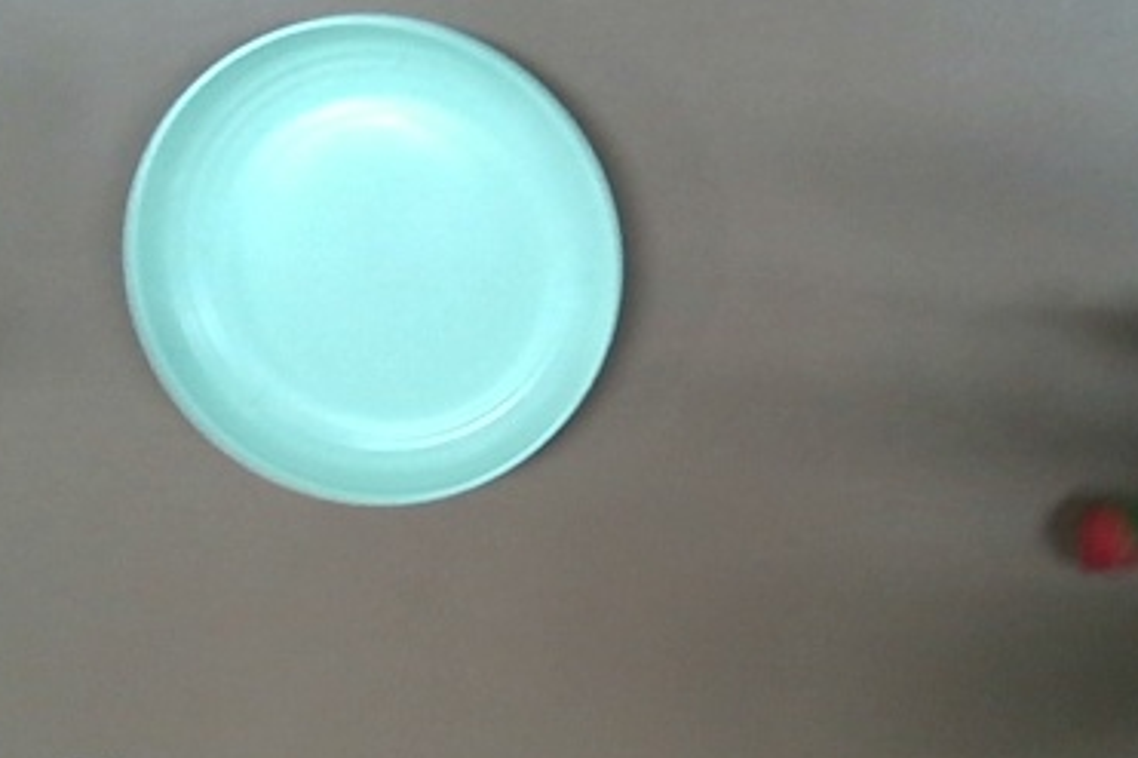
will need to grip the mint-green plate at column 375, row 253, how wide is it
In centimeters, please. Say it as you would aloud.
twenty centimetres
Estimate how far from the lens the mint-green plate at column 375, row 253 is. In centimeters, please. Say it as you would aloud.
forty-nine centimetres
